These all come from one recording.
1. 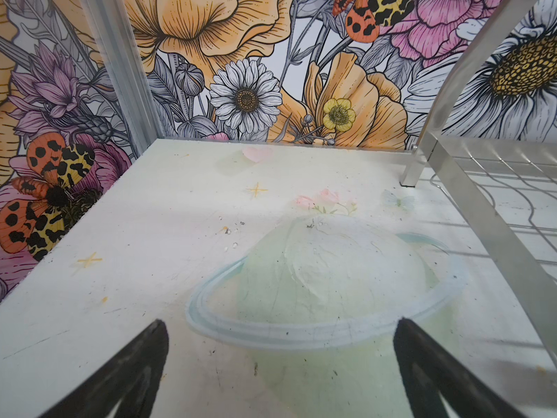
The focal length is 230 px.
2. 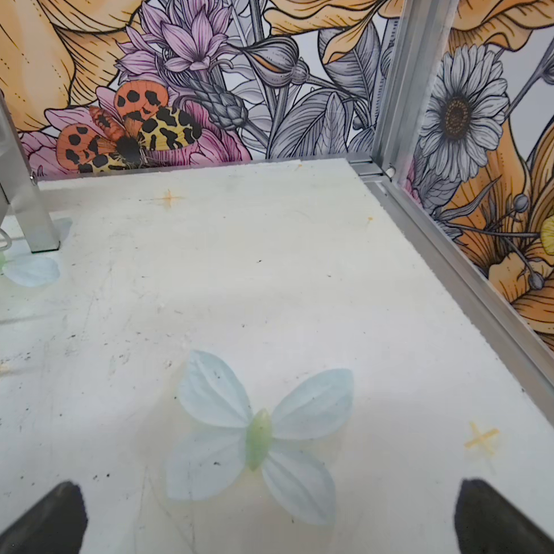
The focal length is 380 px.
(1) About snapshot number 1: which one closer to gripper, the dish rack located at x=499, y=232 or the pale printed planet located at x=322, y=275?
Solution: pale printed planet
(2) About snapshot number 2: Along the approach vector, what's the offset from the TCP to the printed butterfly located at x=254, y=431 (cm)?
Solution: 9.2
